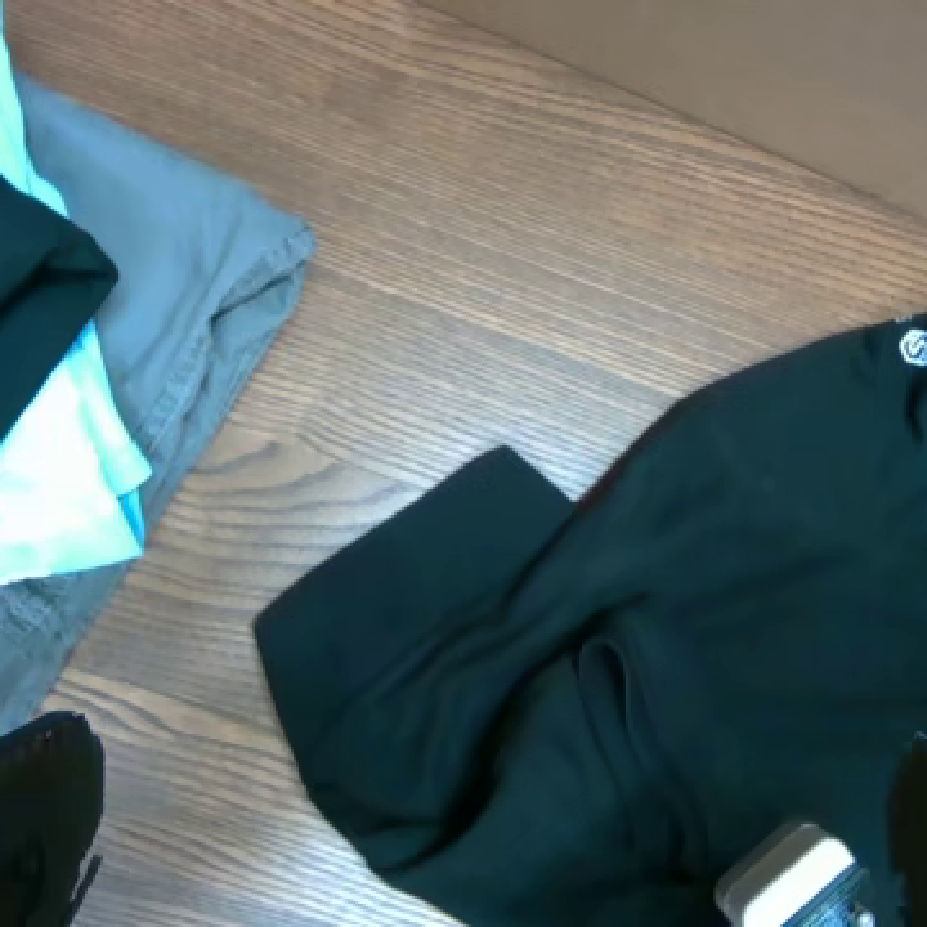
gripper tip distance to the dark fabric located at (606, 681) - 0.305 m.
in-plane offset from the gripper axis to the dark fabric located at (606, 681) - 0.048 m right, 0.189 m down.
